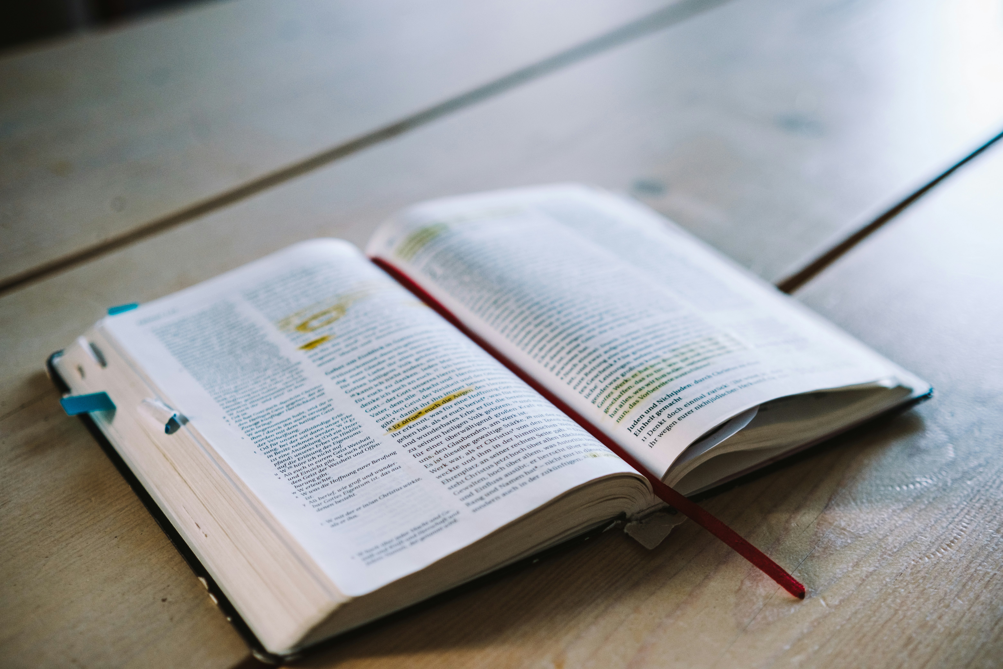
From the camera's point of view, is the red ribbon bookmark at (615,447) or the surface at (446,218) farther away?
the surface at (446,218)
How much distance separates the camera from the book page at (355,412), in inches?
approx. 12.8 inches
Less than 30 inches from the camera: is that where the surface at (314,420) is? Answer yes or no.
yes
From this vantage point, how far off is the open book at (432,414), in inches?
approx. 12.7 inches
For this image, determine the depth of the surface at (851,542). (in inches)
approx. 12.5 inches
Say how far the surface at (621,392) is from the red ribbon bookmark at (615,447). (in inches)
approx. 0.8 inches
